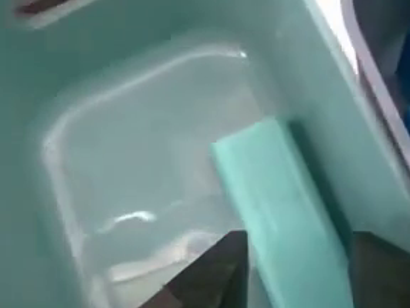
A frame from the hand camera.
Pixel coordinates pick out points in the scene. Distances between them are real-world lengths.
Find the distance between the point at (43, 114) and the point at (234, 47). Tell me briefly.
~7.1 cm
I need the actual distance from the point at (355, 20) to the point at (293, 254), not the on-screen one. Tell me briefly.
Roughly 6.3 cm in a straight line.
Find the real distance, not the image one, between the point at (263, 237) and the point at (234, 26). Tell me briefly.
~6.9 cm
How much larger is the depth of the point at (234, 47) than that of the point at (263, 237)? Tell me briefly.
Something like 2.8 cm.
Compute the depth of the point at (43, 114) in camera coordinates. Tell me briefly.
That's 16.7 cm.
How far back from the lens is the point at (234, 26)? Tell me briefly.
About 15.2 cm from the camera.
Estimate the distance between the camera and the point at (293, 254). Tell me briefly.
Approximately 12.4 cm.
